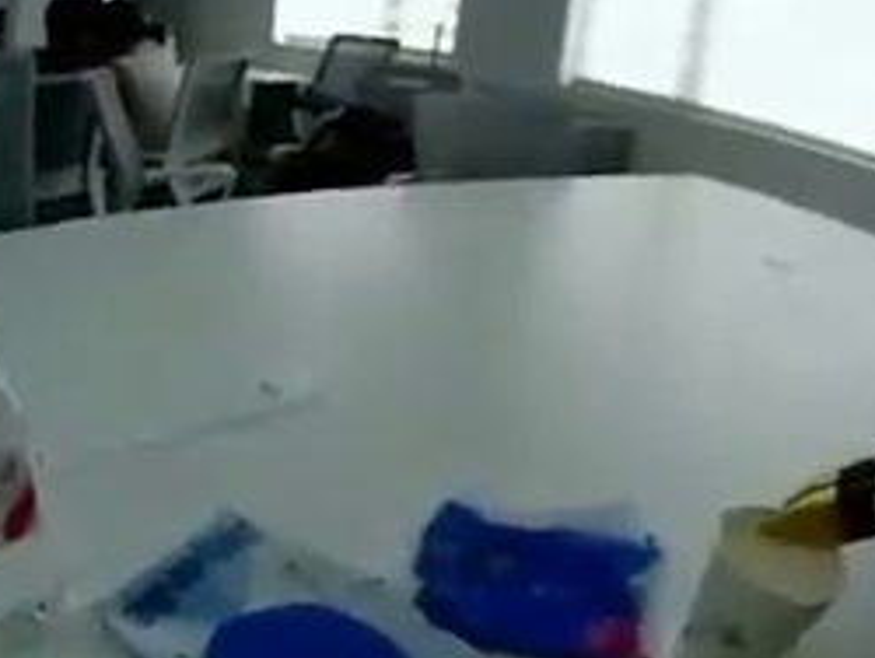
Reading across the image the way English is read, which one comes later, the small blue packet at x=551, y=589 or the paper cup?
The paper cup

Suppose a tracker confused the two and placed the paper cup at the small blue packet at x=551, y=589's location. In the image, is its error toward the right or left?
Left

